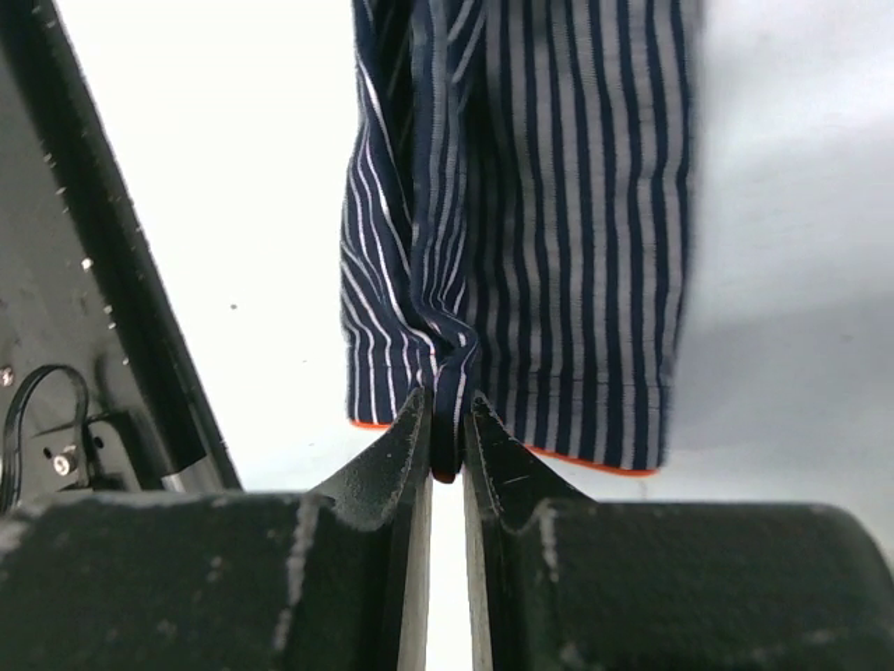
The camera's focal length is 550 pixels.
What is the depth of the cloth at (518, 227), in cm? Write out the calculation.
True span: about 9.6 cm
Edge pixels: (342, 218), (688, 236)
Span in the image = sqrt((688 - 342)^2 + (236 - 218)^2) = 346 px
Depth = focal length * true span / span in the image = 550 * 9.6 / 346 = 15.3 cm
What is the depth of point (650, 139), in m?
0.140
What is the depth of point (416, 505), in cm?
8.0
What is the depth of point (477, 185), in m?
0.155
